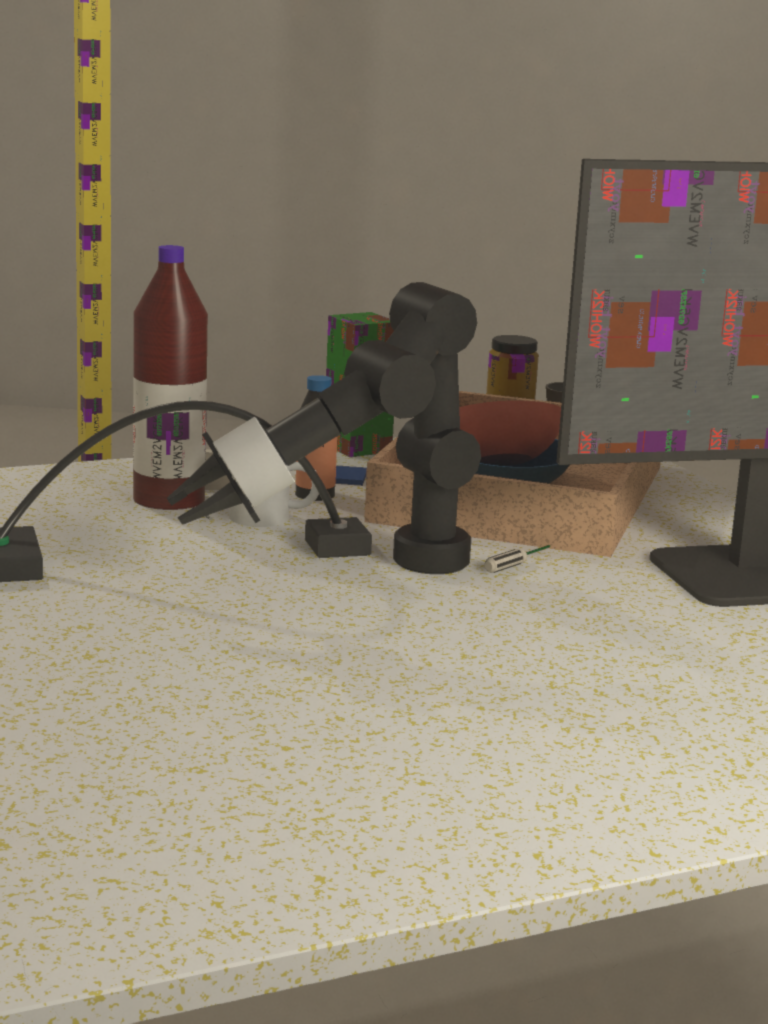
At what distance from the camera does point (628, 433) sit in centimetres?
178.9

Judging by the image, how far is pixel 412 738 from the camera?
145.2 centimetres

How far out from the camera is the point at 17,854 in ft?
4.048

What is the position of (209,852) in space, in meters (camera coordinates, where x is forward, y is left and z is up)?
(1.250, 0.131, -0.255)

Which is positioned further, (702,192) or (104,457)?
(104,457)

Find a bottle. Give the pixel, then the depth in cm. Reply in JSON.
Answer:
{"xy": [169, 379], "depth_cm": 197.1}

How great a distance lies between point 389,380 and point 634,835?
56.1cm

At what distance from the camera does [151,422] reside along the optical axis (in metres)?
1.990

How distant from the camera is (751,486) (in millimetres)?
1861

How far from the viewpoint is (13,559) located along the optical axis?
1.757 metres

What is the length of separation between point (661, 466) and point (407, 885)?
119.6 centimetres

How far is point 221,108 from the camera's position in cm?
482.3

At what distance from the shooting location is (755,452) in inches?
72.36

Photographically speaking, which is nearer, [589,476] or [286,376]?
[589,476]

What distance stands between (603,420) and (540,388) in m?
3.247

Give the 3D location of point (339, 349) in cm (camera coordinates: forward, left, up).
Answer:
(226.0, 6.0, 22.0)

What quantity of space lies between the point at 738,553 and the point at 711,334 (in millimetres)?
265
